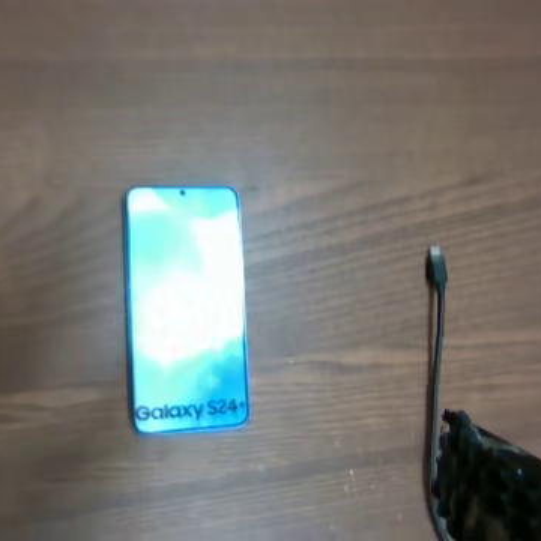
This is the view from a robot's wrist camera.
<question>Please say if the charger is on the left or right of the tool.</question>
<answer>Pretty sure it's right.</answer>
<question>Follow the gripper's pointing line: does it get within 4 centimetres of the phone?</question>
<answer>No</answer>
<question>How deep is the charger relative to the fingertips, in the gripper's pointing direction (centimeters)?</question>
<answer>I'd say 24.8 centimetres.</answer>
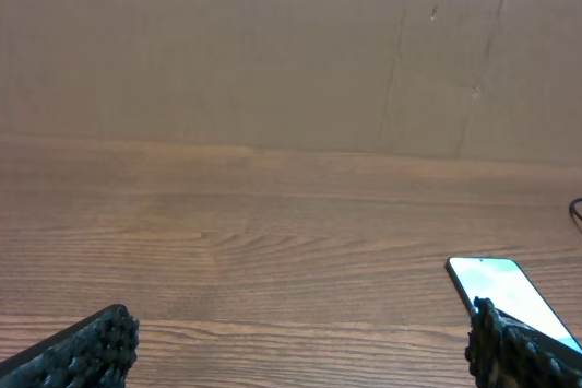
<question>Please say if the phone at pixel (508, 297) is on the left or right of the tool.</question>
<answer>Pretty sure it's right.</answer>
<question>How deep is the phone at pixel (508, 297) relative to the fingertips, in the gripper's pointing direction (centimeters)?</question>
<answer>I'd say 18.7 centimetres.</answer>
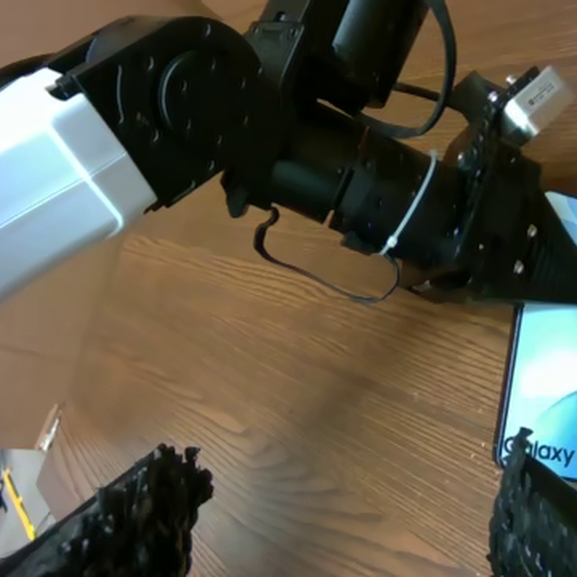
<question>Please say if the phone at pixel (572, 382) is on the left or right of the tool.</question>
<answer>Pretty sure it's right.</answer>
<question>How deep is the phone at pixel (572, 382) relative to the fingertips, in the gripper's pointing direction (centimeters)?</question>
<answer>I'd say 18.1 centimetres.</answer>
